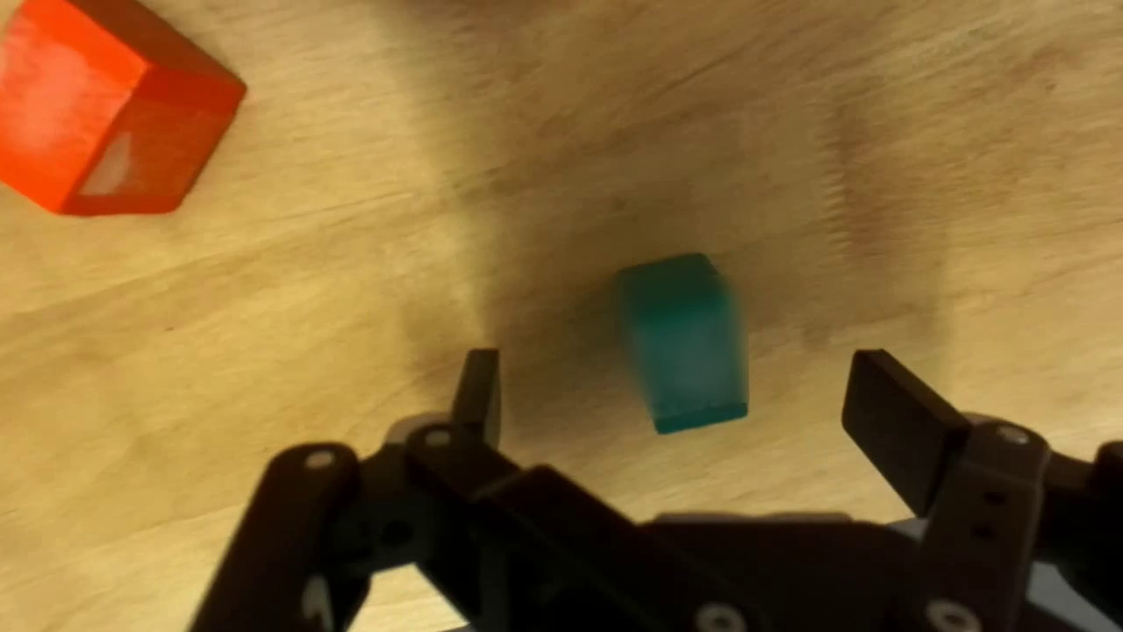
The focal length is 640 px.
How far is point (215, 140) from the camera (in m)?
0.159
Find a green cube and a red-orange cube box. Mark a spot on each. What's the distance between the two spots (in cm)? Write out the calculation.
Green cube: pixel (680, 310), depth ≈ 14.8 cm
Red-orange cube box: pixel (118, 97), depth ≈ 12.8 cm
Offset in the image plane ≈ 12.2 cm
Depth offset = 14.8 − 12.8 = 2.0 cm
Straight-line distance = √(offset in the image plane² + depth offset²) = √(12.2² + 2.0²) = 12.4 cm
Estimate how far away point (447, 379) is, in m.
0.189
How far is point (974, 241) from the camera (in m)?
0.177
